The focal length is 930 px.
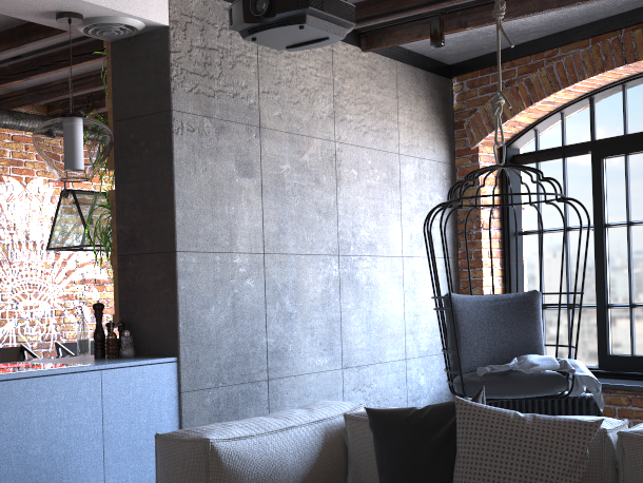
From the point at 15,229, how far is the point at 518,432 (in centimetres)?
524

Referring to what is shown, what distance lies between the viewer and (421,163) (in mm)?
6440

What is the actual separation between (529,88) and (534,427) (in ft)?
12.1

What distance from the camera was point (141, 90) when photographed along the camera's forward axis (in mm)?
4546

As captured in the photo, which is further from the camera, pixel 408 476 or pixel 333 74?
pixel 333 74

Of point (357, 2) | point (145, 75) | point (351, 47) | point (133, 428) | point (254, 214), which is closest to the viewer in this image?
point (133, 428)

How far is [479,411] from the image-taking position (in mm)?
3112

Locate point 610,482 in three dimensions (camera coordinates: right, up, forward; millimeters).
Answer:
(949, -793, 3113)

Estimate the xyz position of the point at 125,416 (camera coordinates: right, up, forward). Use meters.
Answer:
(-0.87, -0.78, 4.07)

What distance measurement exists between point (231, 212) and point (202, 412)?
1.02 m

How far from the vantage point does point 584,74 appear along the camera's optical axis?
5.97m

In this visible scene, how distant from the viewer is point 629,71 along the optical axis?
5886 millimetres

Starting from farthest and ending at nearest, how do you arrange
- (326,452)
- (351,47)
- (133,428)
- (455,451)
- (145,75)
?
1. (351,47)
2. (145,75)
3. (133,428)
4. (326,452)
5. (455,451)

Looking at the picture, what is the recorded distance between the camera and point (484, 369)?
4582 mm

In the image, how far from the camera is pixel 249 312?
4819 mm

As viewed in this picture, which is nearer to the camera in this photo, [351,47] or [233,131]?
[233,131]

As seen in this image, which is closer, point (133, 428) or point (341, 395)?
point (133, 428)

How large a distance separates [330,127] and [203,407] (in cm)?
192

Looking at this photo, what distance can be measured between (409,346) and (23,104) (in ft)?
11.1

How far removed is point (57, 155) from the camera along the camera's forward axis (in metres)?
4.05

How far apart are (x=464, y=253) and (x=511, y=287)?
1.34 ft

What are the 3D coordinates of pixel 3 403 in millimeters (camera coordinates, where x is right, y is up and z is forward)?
(-1241, -631, 3548)

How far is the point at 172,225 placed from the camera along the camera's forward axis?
14.5 ft
